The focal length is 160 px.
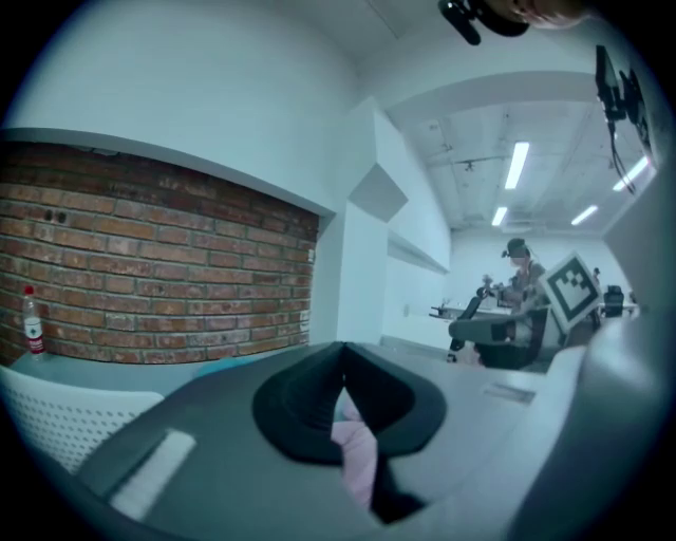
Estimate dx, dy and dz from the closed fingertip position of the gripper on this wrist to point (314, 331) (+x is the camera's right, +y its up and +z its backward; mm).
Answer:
(-137, -297, -662)

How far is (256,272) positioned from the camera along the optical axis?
60.7 cm

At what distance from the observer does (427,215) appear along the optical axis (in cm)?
207.5

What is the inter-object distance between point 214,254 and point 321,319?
542mm

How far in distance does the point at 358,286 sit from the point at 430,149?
255.2 centimetres

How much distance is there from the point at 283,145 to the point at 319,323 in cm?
81.1

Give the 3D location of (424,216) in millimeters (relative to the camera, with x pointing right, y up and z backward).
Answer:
(1131, 629, -1934)

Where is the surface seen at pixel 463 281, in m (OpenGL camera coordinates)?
(3.591, -0.540, -3.923)

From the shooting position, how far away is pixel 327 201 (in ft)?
2.337

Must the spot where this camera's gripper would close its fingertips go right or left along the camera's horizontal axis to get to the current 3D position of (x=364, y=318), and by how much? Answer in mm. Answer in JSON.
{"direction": "right", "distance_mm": 129}

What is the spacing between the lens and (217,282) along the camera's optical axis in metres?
0.494

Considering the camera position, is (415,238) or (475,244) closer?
(415,238)

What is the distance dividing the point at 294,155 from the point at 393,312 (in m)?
1.412

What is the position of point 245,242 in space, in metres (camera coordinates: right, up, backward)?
(-0.371, 0.082, -0.574)

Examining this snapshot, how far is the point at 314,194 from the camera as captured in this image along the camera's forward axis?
0.651 metres

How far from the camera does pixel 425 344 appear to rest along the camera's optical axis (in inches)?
30.90

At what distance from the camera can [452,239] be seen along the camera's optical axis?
170.78 inches

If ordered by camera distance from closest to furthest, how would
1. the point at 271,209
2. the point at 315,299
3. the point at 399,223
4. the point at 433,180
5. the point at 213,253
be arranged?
the point at 213,253
the point at 271,209
the point at 315,299
the point at 399,223
the point at 433,180

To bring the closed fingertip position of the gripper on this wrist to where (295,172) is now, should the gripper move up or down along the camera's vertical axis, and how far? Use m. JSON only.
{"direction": "up", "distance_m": 0.416}

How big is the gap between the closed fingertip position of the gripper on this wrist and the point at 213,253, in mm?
601

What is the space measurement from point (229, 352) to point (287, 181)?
71.0 cm

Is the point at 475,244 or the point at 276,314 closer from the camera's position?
the point at 276,314

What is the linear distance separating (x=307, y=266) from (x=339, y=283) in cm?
20.5

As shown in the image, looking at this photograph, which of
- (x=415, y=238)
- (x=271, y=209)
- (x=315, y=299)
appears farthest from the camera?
(x=415, y=238)

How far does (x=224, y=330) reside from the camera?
0.502m

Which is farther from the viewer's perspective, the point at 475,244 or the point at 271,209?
the point at 475,244

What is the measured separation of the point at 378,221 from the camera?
930 mm
